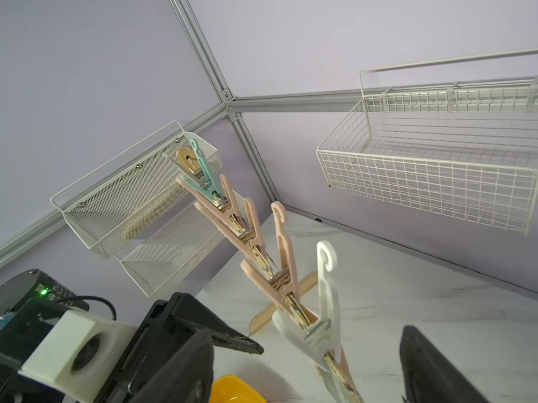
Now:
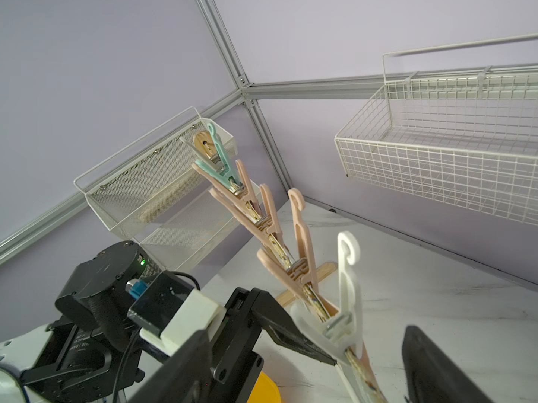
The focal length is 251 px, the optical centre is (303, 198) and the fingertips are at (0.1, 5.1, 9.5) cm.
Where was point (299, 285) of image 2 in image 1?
[282, 295]
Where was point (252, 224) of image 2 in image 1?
[236, 237]
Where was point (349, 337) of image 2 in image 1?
[328, 342]
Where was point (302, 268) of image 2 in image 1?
[284, 278]
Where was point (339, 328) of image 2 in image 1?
[319, 333]
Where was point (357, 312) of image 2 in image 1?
[336, 318]
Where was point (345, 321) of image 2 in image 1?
[324, 327]
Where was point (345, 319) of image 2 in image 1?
[324, 325]
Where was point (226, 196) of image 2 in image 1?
[210, 210]
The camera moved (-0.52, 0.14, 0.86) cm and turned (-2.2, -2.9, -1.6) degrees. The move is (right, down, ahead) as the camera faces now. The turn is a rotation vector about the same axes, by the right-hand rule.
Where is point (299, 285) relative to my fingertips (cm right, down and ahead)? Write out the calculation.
In image 1: (282, 295)
Lens distortion: small
Corrected for the turn = (282, 295) rotated by (2.2, 2.9, 1.6) degrees = (292, 283)
Disparity in x = 292 - 299 = -7 px, too small to triangulate
Depth: about 16.5 cm
Right of the camera: about -0.2 cm
Down from the camera: about 5.4 cm
From the fingertips = (right, down, depth) - fingertips = (-0.2, 5.4, 16.5) - (0.1, 5.1, 9.5) = (-0.3, 0.3, 7.0) cm
If I closed now, would that point be between the fingertips? no
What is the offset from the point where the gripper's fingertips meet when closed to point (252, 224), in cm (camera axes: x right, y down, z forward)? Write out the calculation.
In image 1: (236, 237)
Lens distortion: small
Corrected for the turn = (236, 237) rotated by (2.2, 2.9, 1.6) degrees = (249, 225)
Disparity in x = 249 - 252 = -3 px, too small to triangulate
Depth: about 21.8 cm
Right of the camera: about -4.4 cm
Down from the camera: about 2.1 cm
From the fingertips = (right, down, depth) - fingertips = (-4.4, 2.1, 21.8) - (0.1, 5.1, 9.5) = (-4.5, -3.0, 12.3) cm
If I closed now, would that point be between the fingertips? no
